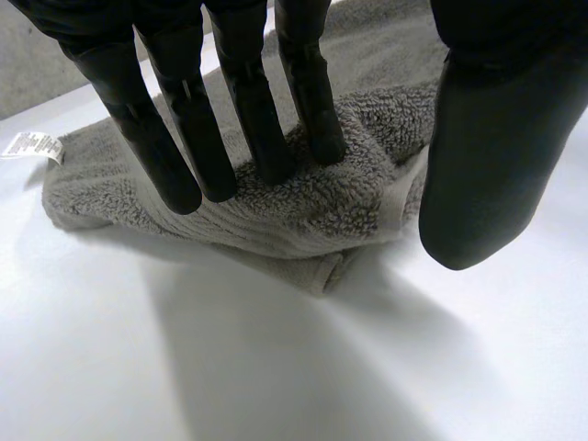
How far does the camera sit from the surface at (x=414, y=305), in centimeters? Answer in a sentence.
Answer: From the viewpoint of this photo, the surface at (x=414, y=305) is 16.3 cm away.
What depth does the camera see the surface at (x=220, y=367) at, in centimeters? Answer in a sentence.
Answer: The depth of the surface at (x=220, y=367) is 16.5 cm.
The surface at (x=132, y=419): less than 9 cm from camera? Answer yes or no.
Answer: no
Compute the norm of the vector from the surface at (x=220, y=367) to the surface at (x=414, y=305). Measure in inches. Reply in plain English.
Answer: Straight-line distance, the surface at (x=220, y=367) to the surface at (x=414, y=305): 3.7 in.
